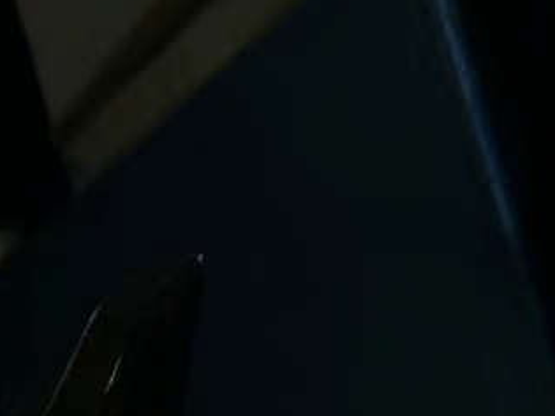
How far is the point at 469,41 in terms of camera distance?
0.195 metres

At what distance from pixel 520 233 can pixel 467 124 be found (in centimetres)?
3.4

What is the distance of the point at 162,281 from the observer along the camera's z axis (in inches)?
3.89

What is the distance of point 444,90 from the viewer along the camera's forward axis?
201 millimetres

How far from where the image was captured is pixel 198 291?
0.110m

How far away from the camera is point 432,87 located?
20.5cm

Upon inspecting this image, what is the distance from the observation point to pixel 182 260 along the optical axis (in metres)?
0.106

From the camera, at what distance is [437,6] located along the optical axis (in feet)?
0.653

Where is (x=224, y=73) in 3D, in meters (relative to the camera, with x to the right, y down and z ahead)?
(-0.022, -0.056, 0.294)

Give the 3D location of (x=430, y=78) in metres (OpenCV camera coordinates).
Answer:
(0.045, -0.038, 0.205)

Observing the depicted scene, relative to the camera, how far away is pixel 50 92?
1014mm

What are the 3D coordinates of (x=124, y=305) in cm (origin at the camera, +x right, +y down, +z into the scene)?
(-1.9, 1.2, 9.4)

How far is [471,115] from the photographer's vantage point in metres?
0.194
